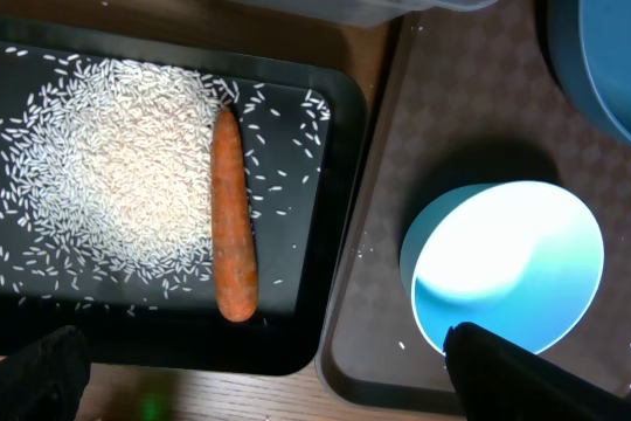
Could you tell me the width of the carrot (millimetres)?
22 millimeters
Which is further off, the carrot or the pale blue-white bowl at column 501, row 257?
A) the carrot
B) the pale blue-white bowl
B) the pale blue-white bowl
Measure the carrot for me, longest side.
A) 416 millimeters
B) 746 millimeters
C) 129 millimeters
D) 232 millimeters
C) 129 millimeters
